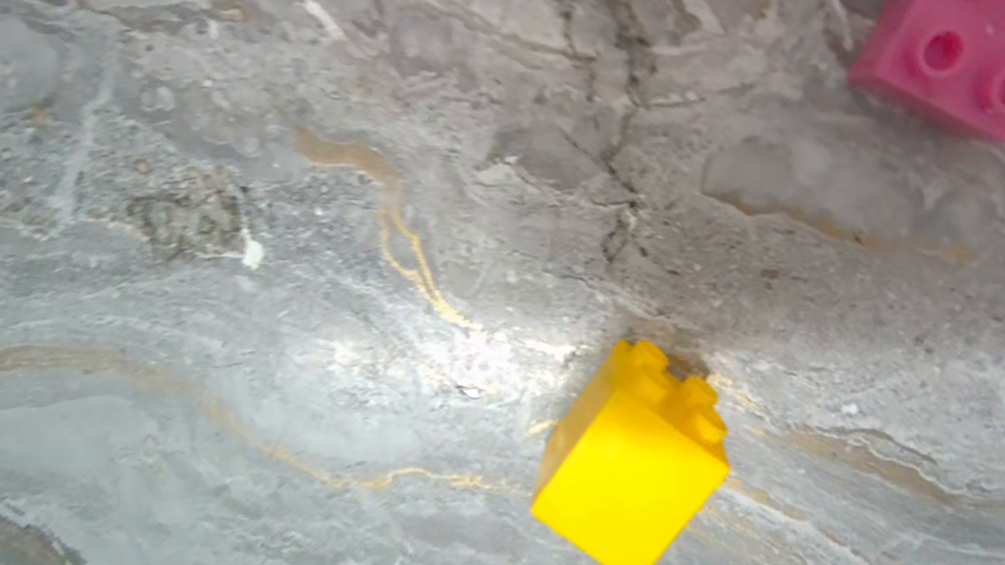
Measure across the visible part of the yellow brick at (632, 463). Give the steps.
Real size: about 4.9 cm
Edge pixels: (574, 544), (696, 377)
Size in pixels = sqrt((696 - 574)^2 + (544 - 377)^2) = 207 px
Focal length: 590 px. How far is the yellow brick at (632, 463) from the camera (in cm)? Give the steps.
Distance = focal length * real size / size in pixels = 590 * 4.9 / 207 = 14.0 cm
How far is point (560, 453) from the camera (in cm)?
14.9
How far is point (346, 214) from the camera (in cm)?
16.6
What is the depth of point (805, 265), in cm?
15.1
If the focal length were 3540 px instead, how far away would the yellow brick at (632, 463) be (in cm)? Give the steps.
Distance = focal length * real size / size in pixels = 3540 * 4.9 / 207 = 83.8 cm
